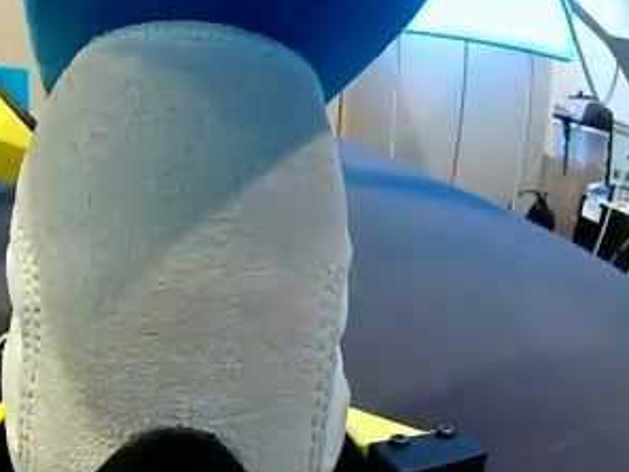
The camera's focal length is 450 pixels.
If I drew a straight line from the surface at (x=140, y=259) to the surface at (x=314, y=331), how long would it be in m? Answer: 0.033 m
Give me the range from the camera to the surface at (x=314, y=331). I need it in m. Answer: 0.079 m
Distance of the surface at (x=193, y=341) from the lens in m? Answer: 0.069 m
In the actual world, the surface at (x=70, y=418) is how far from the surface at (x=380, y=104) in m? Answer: 2.412 m
